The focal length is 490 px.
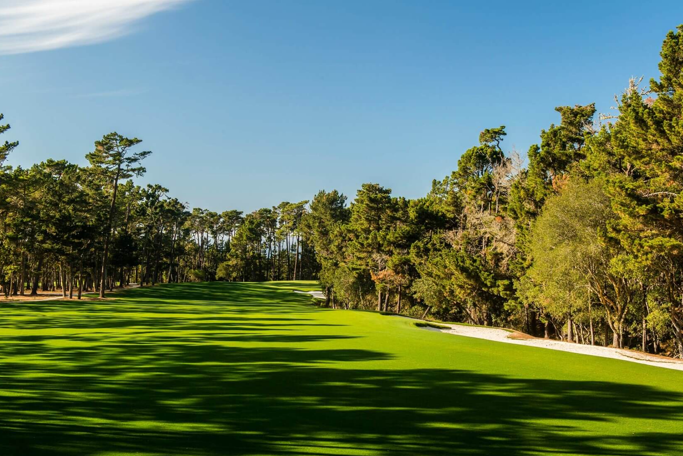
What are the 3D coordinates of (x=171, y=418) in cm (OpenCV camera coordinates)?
(-276, 310, 801)

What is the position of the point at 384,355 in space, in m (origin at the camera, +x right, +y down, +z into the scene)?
(1.42, 4.17, 16.02)

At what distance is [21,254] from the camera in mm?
58499

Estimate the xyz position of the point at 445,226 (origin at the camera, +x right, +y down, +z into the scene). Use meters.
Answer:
(12.06, -0.11, 56.38)

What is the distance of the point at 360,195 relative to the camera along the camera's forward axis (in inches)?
2400

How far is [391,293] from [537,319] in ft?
63.2

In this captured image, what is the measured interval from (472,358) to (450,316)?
42.0 meters

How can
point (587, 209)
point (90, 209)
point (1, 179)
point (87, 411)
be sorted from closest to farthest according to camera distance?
point (87, 411) → point (587, 209) → point (1, 179) → point (90, 209)

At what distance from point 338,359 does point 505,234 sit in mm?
32417

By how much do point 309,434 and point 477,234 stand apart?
4384 cm

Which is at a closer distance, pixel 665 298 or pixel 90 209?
pixel 665 298

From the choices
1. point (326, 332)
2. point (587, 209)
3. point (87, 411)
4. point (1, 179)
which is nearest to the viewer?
point (87, 411)

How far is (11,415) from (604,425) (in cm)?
985

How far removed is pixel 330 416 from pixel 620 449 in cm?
454

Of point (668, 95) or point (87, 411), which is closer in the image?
point (87, 411)

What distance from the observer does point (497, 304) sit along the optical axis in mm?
47114

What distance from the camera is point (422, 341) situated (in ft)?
68.0

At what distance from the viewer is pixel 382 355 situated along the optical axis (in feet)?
52.1

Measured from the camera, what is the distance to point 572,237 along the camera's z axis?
29559mm

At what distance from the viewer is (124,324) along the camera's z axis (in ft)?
84.6

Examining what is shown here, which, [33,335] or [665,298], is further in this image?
[665,298]

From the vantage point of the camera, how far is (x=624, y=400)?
1053 cm

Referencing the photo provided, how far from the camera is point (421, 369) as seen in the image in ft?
43.9
